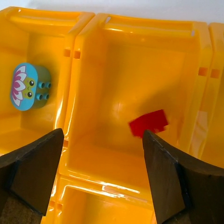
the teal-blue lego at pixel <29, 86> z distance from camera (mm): 232
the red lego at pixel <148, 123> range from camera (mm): 207
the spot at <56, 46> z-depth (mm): 248
